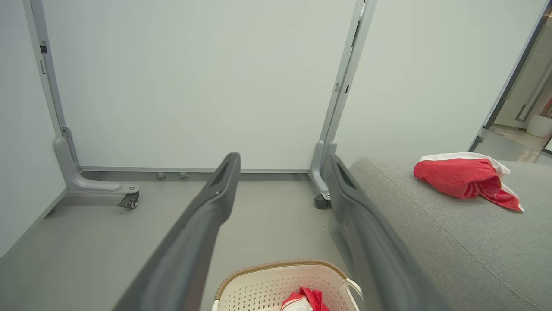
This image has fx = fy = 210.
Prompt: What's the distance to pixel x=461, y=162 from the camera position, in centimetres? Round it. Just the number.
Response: 46

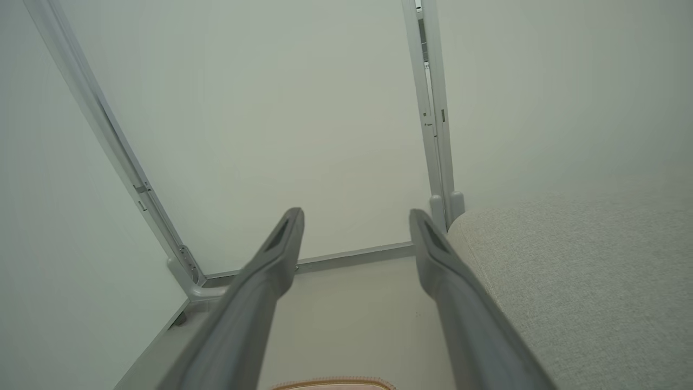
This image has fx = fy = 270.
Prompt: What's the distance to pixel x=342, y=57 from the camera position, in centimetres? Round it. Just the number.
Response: 73

